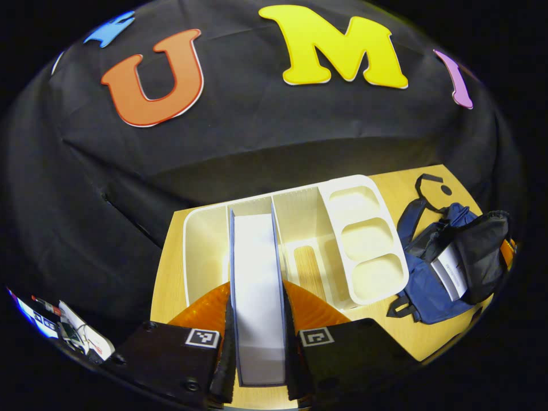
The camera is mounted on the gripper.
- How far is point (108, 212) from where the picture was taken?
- 0.476 m
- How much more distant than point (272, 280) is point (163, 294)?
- 0.238 m
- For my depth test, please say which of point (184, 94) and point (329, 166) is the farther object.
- Point (329, 166)
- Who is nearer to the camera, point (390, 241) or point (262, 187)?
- Point (390, 241)
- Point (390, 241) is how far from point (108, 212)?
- 0.855 m
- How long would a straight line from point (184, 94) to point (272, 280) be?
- 0.460 m
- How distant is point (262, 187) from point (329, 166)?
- 0.219 m
